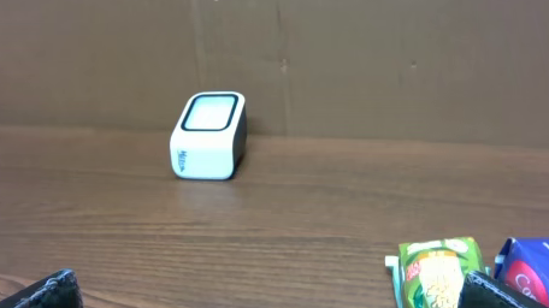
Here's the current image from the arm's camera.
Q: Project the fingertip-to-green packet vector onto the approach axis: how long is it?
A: About 13.0 centimeters, forward only.
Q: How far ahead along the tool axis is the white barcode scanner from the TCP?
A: About 40.9 centimeters.
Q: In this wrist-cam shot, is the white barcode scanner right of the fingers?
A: no
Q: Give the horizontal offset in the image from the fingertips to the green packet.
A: My estimate is 10.8 centimeters to the right.
